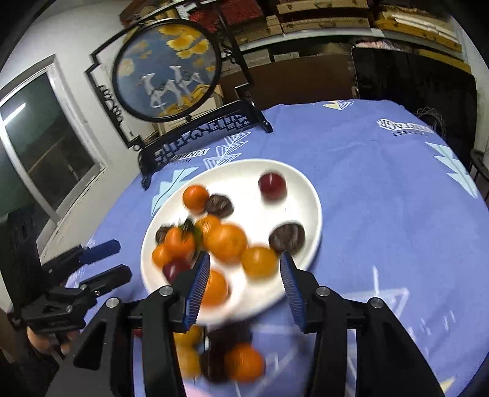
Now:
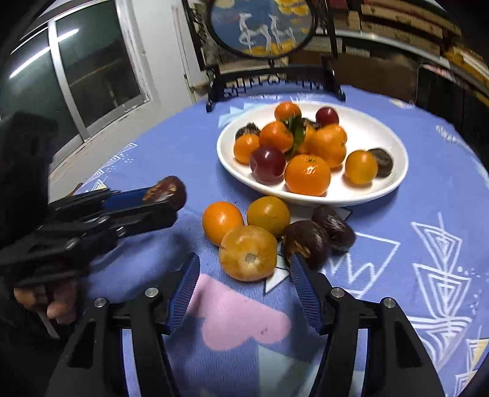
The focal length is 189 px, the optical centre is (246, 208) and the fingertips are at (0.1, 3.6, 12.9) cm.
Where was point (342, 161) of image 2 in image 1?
[240, 258]
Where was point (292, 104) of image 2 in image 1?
[196, 187]
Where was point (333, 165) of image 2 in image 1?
[235, 261]
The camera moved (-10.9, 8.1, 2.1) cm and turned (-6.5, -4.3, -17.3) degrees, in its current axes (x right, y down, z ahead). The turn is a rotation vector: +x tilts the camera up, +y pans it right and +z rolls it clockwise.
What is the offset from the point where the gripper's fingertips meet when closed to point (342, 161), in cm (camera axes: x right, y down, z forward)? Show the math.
Same point in image 1: (240, 258)
Lens distortion: too large to triangulate
Estimated depth ≈ 18.8 cm
Right of the camera ≈ 10.9 cm
Down from the camera ≈ -5.3 cm
Offset = (right, down, depth) - fingertips = (10.9, -5.3, 18.8) - (0.1, 3.6, 12.9) = (10.8, -8.9, 5.9) cm
Between the fingers? no
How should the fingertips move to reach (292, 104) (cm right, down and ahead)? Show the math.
Same point in image 1: (196, 187)
Lens distortion: too large to triangulate
Estimated depth ≈ 26.5 cm
Right of the camera ≈ 7.4 cm
Down from the camera ≈ -16.7 cm
Offset = (right, down, depth) - fingertips = (7.4, -16.7, 26.5) - (0.1, 3.6, 12.9) = (7.3, -20.3, 13.6) cm
Between the fingers? no
